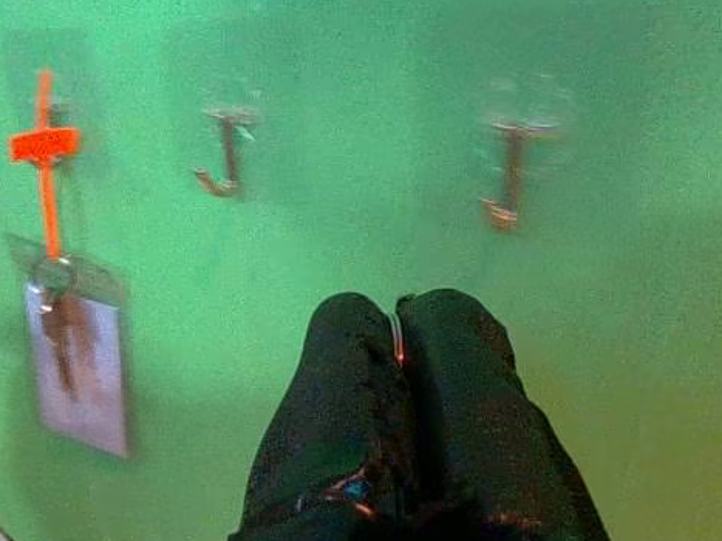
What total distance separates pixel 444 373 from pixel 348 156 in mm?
110

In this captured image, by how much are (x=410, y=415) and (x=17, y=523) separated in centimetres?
43.1

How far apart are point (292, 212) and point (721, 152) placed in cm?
11.4

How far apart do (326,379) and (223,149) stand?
14.2 centimetres

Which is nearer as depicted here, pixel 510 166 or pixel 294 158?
pixel 510 166

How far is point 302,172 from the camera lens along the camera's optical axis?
18.5cm

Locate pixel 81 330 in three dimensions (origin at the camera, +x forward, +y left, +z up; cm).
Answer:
(27.9, 12.7, -2.7)

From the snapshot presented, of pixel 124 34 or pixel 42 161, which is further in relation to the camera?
pixel 42 161

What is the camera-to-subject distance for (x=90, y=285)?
26.4 centimetres

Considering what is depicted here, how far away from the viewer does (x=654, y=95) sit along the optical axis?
133 millimetres

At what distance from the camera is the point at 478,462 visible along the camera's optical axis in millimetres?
65

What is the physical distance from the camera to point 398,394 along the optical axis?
0.074 m

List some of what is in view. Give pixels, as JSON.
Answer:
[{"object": "thin metal key ring", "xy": [396, 339]}, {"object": "green wall panel", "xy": [620, 33]}]

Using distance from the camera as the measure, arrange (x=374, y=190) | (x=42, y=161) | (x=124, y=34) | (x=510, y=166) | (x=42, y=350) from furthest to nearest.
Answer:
1. (x=42, y=350)
2. (x=42, y=161)
3. (x=124, y=34)
4. (x=374, y=190)
5. (x=510, y=166)

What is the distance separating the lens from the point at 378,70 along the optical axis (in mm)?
163

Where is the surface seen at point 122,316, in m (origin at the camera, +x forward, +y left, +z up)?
(0.259, 0.099, -0.019)

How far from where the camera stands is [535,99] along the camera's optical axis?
146mm

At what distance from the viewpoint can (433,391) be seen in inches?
2.97
